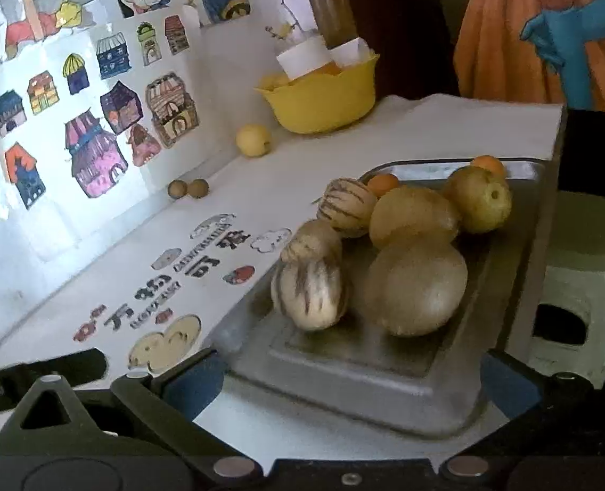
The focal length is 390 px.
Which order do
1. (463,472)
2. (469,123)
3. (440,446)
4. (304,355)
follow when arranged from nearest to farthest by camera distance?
(463,472) → (440,446) → (304,355) → (469,123)

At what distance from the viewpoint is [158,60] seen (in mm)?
533

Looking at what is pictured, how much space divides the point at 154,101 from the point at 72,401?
1.827 ft

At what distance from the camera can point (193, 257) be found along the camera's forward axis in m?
0.42

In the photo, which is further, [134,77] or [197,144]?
[197,144]

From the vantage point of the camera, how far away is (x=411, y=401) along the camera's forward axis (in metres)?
0.20

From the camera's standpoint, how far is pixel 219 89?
63.2 centimetres

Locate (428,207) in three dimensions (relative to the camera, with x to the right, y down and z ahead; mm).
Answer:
(85, -26, 260)

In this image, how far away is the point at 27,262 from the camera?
1.409ft

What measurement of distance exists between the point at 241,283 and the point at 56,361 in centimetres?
18.9

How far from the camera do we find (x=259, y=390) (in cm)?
24.0

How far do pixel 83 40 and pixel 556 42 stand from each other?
84.0 cm

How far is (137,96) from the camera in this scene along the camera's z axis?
0.52m

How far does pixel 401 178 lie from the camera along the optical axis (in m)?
0.42

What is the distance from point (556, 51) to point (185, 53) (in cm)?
70.9

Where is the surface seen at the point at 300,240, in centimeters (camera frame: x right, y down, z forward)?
(-0.2, -0.3, 29.0)

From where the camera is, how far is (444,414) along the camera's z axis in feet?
0.59

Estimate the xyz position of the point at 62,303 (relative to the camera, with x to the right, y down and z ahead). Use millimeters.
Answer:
(-305, 69, 435)

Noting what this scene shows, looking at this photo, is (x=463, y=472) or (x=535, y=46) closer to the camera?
(x=463, y=472)

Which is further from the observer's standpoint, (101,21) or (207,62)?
(207,62)

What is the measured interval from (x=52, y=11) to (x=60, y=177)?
0.758ft

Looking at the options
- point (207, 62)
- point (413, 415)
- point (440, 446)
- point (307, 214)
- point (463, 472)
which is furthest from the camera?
point (207, 62)

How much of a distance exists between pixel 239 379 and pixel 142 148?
1.330 ft
